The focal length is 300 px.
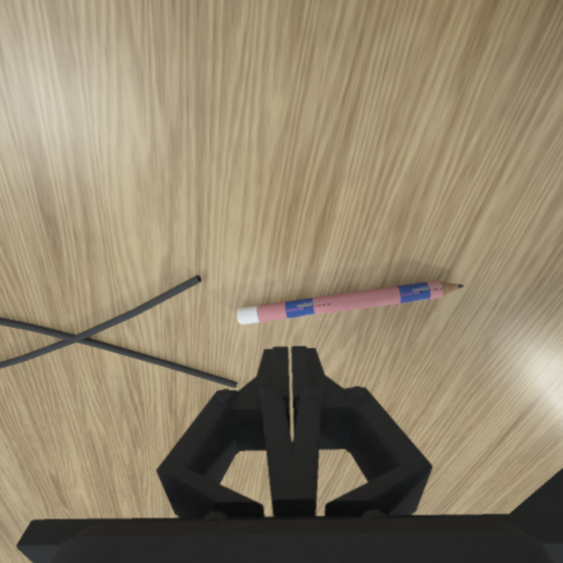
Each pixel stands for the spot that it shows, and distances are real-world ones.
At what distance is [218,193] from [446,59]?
0.110 metres

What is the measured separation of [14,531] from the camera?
345mm

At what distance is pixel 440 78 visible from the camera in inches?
4.90

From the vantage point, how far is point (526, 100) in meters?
0.128

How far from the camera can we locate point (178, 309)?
185mm

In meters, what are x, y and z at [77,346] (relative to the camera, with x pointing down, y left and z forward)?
(0.043, 0.134, 0.200)

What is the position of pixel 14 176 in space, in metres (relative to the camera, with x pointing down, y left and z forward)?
(-0.050, 0.127, 0.145)

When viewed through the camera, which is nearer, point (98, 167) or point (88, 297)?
point (98, 167)

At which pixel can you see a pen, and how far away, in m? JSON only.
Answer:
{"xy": [345, 302], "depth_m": 0.170}

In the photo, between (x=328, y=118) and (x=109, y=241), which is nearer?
(x=328, y=118)

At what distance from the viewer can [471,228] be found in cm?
15.7

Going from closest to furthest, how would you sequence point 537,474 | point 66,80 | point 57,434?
point 66,80
point 57,434
point 537,474

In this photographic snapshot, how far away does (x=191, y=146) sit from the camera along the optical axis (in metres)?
0.138

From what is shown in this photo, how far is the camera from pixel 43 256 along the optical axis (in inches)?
6.57

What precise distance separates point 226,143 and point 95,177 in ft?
0.216

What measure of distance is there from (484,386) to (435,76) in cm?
20.2

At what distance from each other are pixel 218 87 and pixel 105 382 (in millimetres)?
205

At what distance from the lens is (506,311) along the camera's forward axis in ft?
0.604
